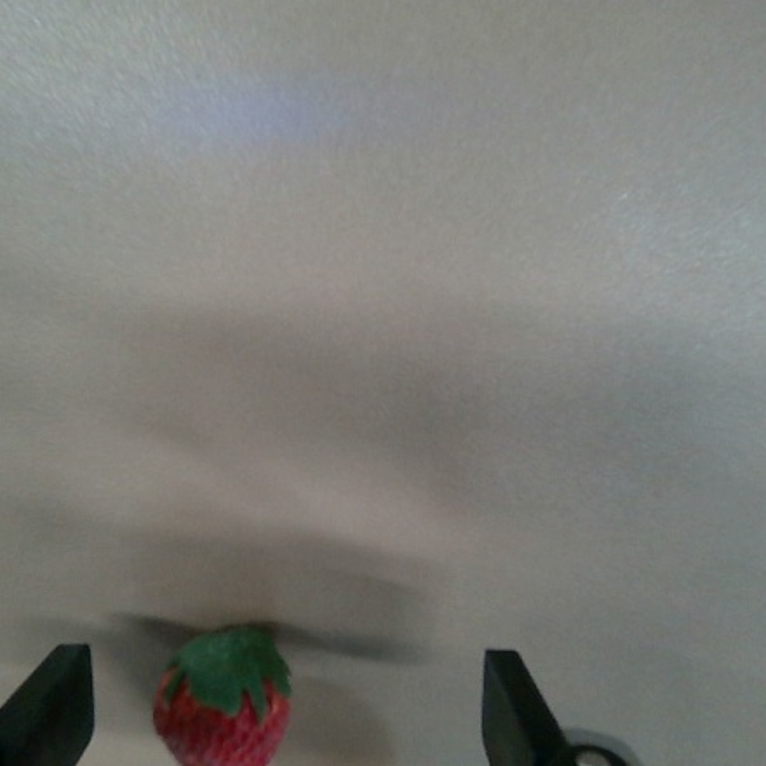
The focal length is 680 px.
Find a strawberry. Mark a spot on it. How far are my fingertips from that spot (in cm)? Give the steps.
Where the fingertips would meet: pixel (294, 662), depth ≈ 16.4 cm
Strawberry: pixel (220, 709), depth ≈ 14.1 cm
Ahead = object depth − fingertip depth = 14.1 − 16.4 = -2.3 cm
Right of the fingertips ≈ -1.4 cm
Down from the fingertips ≈ 0.2 cm
Total distance = √(ahead² + right² + down²) = √((-2.3)² + (-1.4)² + 0.2²) = 2.7 cm
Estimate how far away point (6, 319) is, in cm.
13.8
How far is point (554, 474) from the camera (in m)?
0.15
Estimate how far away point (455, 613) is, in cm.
16.2
